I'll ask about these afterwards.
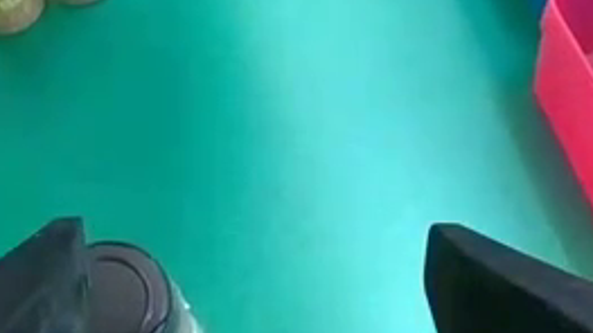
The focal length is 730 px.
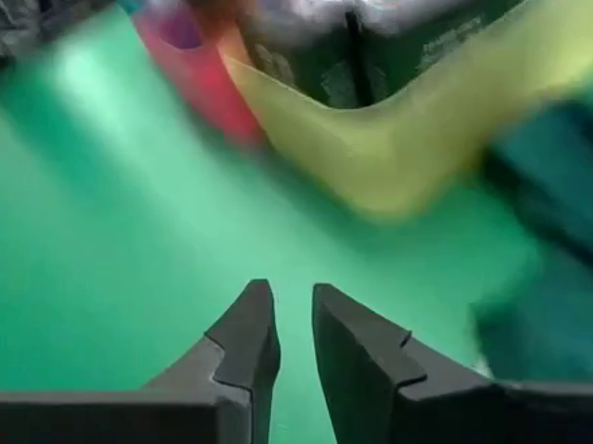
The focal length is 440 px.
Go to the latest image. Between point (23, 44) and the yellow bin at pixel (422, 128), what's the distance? 25.9 inches
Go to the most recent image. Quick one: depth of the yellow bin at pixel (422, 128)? 7.2 inches
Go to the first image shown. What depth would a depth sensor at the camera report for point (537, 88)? 14.9 inches
